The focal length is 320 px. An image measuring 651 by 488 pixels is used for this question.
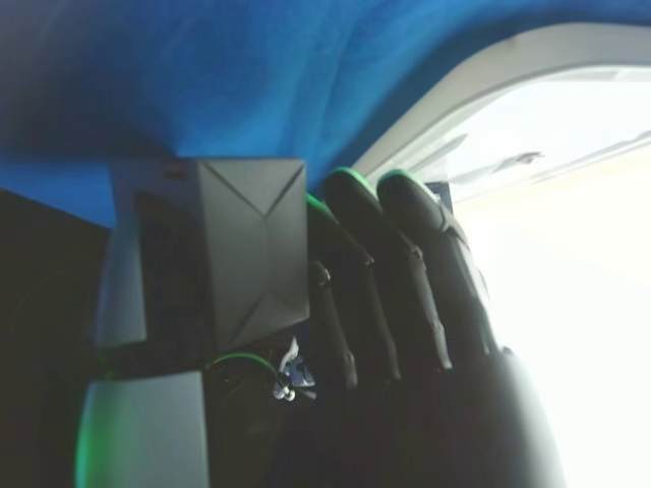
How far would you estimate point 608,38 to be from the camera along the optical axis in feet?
0.35

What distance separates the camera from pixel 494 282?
45.6 centimetres
